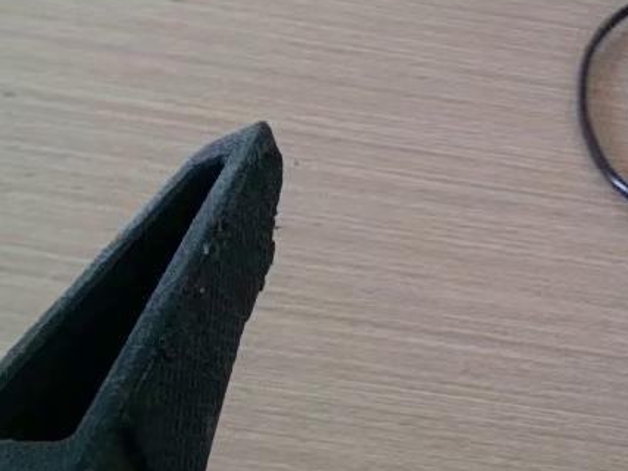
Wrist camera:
### Compute the depth of the point at (611, 103) in camera coordinates. Round it.
34 cm

### Compute the depth of the point at (168, 321) in camera coordinates. Round it.
9 cm

### Compute the depth of the point at (16, 134) in camera coordinates. Round it.
34 cm

### Compute the depth of the point at (106, 196) in camera coordinates. Round it.
32 cm

### Compute the depth of the point at (377, 206) in camera coordinates. Round it.
32 cm

### Compute the depth of the point at (308, 187) in camera coordinates. Round it.
32 cm

